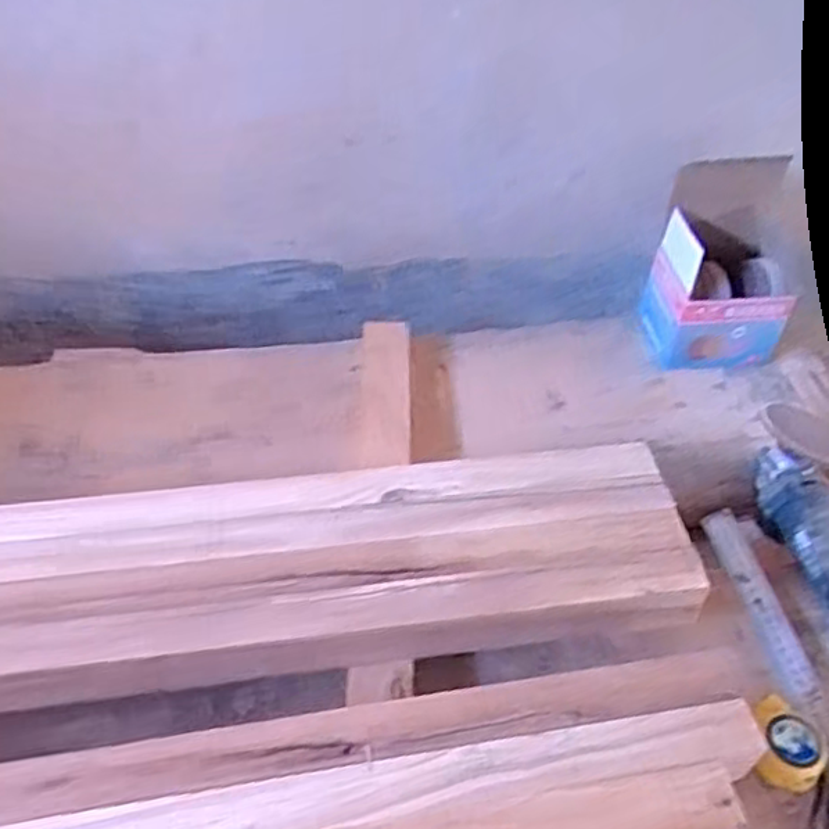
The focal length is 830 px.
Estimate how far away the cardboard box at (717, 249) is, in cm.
93.3
